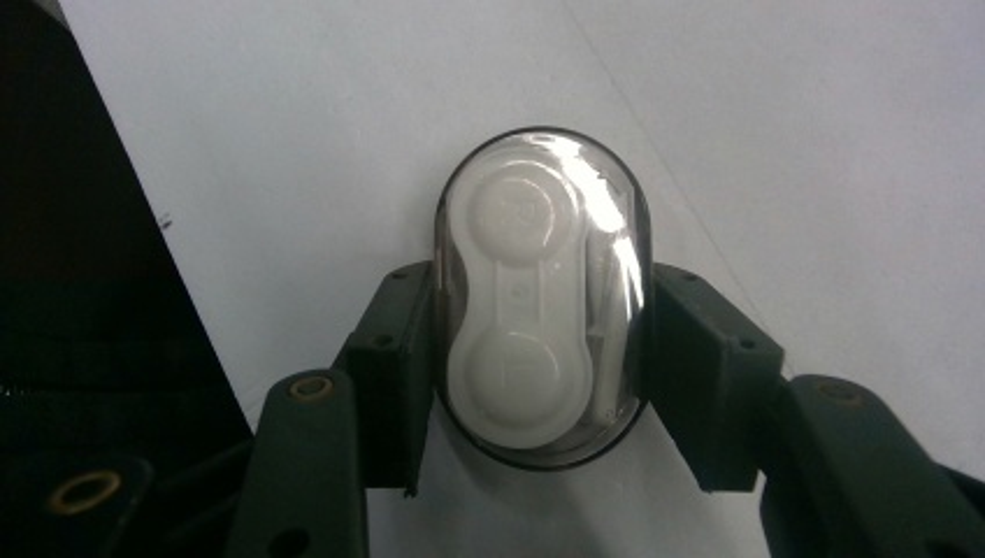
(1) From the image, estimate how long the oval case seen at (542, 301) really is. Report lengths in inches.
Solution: roughly 2.3 in
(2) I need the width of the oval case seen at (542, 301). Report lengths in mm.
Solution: roughly 36 mm
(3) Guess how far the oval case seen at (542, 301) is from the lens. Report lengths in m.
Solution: roughly 0.082 m
